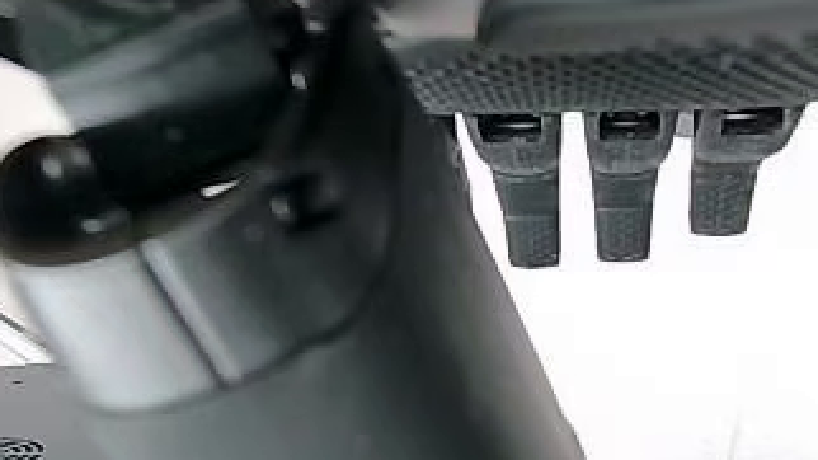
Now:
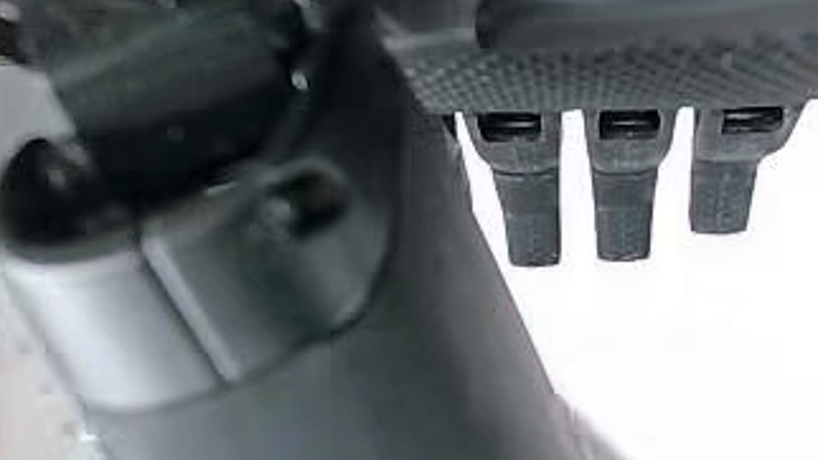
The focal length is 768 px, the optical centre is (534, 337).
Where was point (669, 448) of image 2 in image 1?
out of view
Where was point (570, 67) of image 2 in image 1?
on the gripper
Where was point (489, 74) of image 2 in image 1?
on the gripper
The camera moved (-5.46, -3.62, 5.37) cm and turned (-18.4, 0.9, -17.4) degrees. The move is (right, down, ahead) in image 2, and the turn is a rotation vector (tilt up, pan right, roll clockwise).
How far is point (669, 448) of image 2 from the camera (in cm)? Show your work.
In image 1: out of view, so can't triangulate
Depth by eye ~ 71.5 cm
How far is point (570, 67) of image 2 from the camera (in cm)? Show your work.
In image 1: it moves with the camera, so can't triangulate
Depth by eye ~ 7.0 cm
